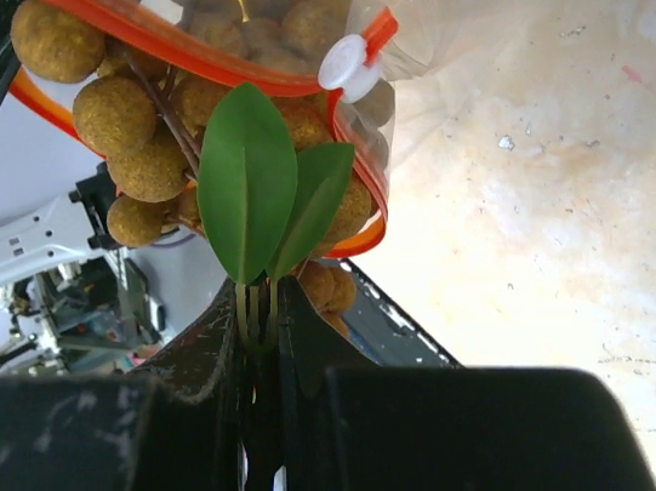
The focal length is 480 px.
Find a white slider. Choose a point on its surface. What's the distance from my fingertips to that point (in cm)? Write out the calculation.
Where the fingertips would meet: at (269, 268), depth ≈ 14.9 cm
White slider: at (344, 72), depth ≈ 13.5 cm
Ahead = object depth - fingertip depth = 13.5 - 14.9 = -1.4 cm
Right of the fingertips ≈ 2.2 cm
Down from the fingertips ≈ -5.8 cm
Total distance = sqrt(ahead^2 + right^2 + down^2) = sqrt((-1.4)^2 + 2.2^2 + (-5.8)^2) = 6.4 cm
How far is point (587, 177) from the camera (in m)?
0.233
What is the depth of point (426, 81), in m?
0.289
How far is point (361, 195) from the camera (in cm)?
14.8
